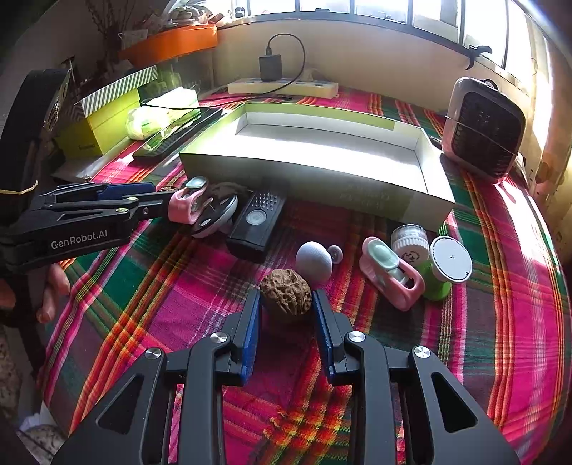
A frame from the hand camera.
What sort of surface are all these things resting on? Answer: They are on a table covered with a bright, multicoloured plaid cloth.
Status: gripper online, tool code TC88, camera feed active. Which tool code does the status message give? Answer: TC88
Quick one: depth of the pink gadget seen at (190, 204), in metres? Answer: 0.143 meters or so.
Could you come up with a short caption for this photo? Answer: A gripper reaches for a walnut on a colourful plaid tablecloth.
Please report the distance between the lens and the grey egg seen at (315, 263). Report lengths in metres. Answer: Somewhere near 0.122 meters.
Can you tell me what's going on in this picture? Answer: Black gripper jaws are at a brown walnut on a plaid-covered table, with small gadgets, little containers and an open white box around it.
